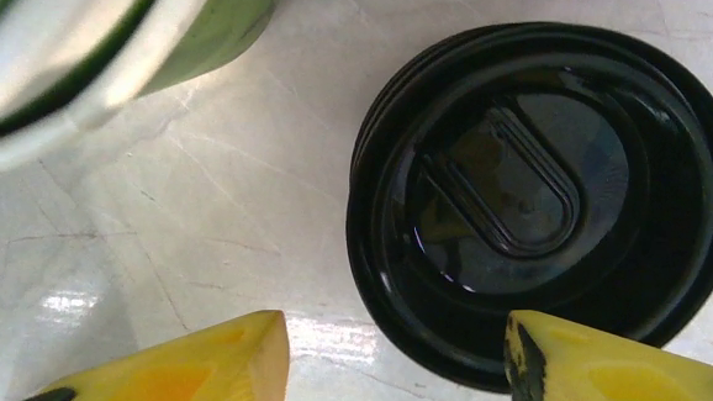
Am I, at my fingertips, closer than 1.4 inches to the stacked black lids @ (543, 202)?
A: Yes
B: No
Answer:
B
